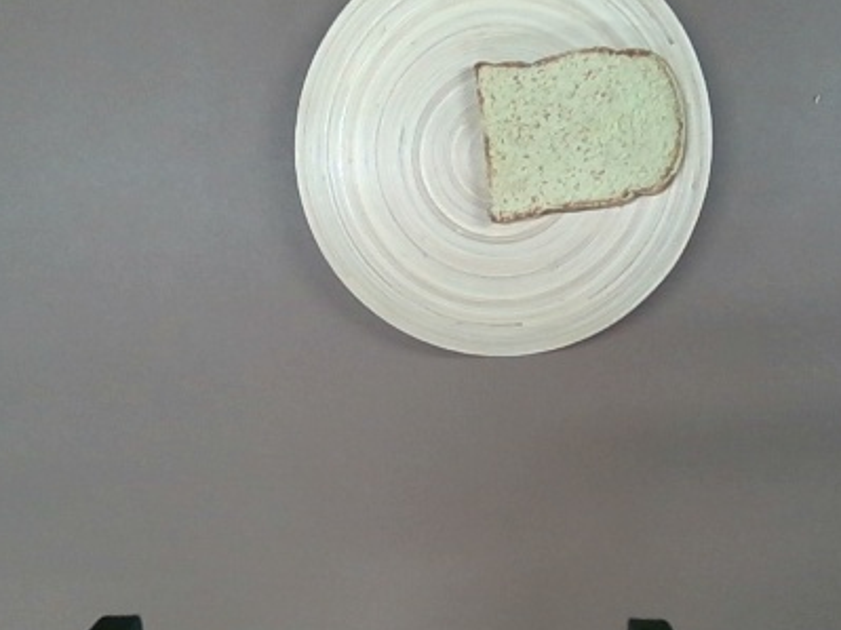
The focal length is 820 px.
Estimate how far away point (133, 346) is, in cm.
67.0
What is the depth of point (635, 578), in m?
0.676
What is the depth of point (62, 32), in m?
0.634
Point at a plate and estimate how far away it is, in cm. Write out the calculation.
Location: (412, 163)
Edges: (296, 143), (711, 143)
Span in pixels = 711 - 296 = 415 px
Real span ~ 30.0 cm
Distance from the camera = focal length * real span / span in pixels = 820 * 30.0 / 415 = 59.3 cm
